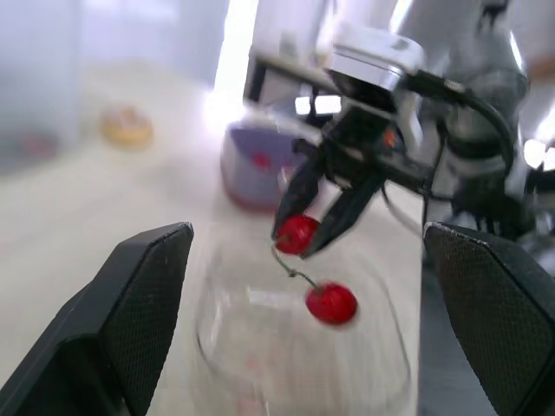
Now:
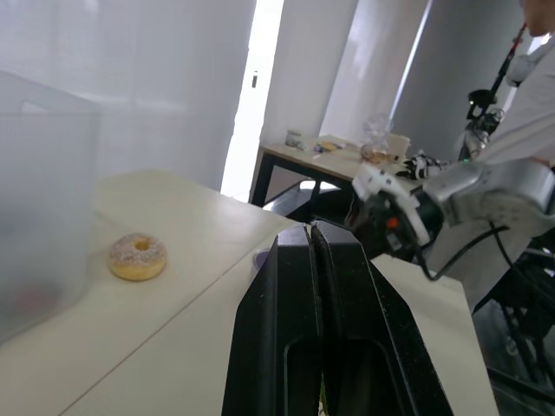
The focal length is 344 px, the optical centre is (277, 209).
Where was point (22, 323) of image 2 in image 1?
[26, 161]
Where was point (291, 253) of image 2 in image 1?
on the gripper
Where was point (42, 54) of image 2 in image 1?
out of view
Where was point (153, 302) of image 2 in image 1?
[138, 161]
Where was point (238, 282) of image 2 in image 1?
[216, 154]
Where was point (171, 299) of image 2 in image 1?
[154, 160]
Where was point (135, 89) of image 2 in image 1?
out of view
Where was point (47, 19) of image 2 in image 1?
out of view
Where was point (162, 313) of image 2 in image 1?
[146, 169]
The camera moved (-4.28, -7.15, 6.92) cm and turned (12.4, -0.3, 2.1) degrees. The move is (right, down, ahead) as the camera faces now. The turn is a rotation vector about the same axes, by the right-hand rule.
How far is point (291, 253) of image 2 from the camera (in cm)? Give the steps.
In image 1: it moves with the camera, so can't triangulate
Estimated depth ≈ 7.3 cm
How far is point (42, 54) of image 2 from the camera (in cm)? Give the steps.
In image 1: out of view, so can't triangulate
Estimated depth ≈ 66.3 cm
